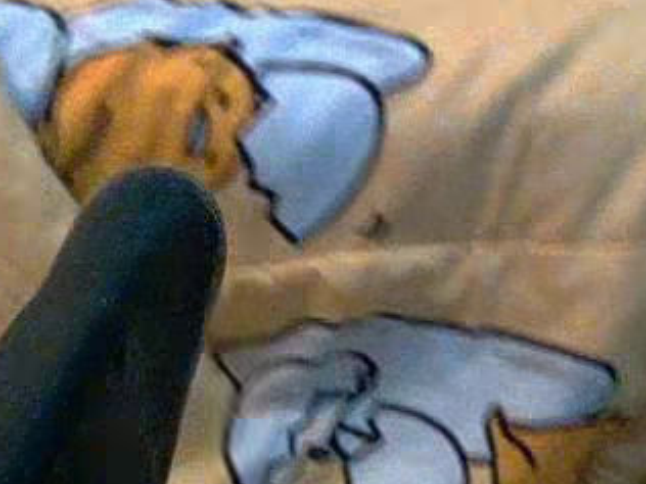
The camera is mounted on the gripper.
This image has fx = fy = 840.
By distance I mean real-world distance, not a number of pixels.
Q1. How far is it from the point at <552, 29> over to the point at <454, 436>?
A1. 0.274 m.

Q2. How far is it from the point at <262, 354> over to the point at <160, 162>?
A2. 0.144 m.

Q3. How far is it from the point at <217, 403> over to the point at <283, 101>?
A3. 0.208 m.

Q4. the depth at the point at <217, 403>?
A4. 0.570 m.

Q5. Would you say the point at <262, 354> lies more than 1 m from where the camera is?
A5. No.

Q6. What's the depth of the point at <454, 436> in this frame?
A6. 0.556 m.

